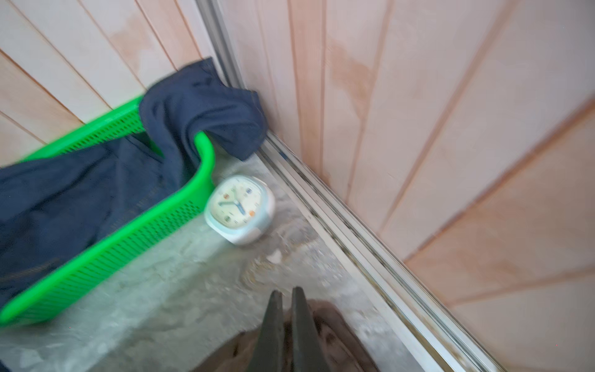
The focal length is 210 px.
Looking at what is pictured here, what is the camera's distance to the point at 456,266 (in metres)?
0.23

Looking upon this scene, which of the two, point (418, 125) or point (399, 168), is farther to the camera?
point (399, 168)

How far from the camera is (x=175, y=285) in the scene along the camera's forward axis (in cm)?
30.1

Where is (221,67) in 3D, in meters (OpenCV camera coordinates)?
(-0.129, -0.226, 0.437)

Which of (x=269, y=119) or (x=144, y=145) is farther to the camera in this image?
(x=269, y=119)

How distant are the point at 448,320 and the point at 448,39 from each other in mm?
306

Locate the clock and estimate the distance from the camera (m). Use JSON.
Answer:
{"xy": [240, 209], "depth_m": 0.310}

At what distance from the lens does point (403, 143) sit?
0.20 meters

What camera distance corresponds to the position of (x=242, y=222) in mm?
302

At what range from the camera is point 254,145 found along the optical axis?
383mm

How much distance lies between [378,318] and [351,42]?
0.914 feet

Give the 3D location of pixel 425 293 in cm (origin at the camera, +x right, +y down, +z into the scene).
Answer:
(19.7, 14.3, 28.8)

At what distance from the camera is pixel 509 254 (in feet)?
0.56

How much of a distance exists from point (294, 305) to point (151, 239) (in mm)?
300

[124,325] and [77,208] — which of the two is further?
[77,208]

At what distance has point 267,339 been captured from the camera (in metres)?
0.07

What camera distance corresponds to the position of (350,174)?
31.2cm

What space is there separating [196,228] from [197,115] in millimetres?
168
